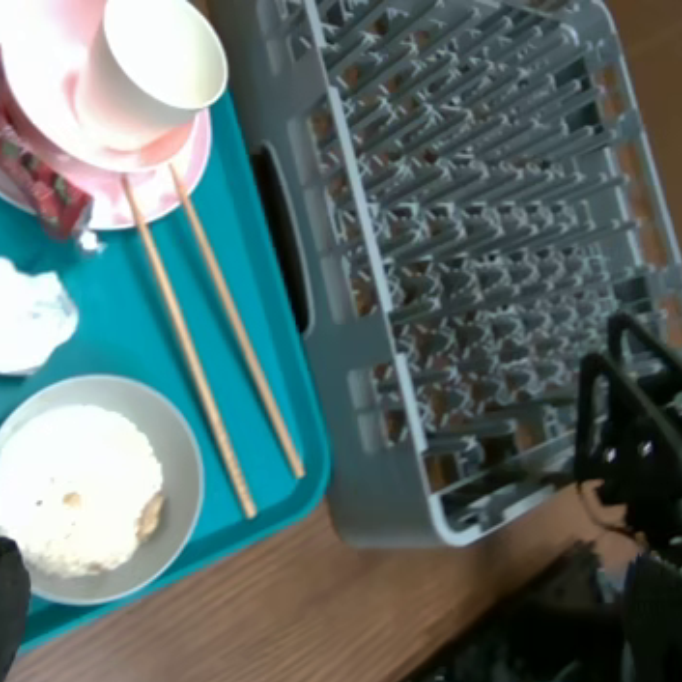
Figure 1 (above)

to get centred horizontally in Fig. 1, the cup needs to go right.
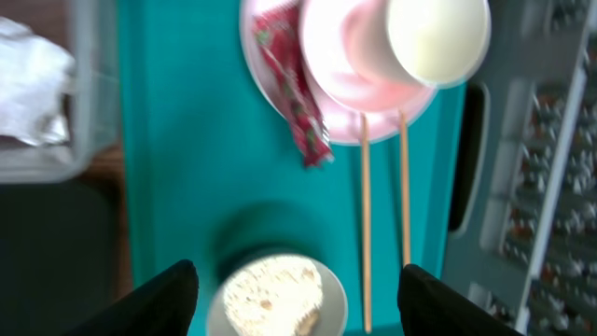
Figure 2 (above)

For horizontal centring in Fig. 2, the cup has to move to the left.
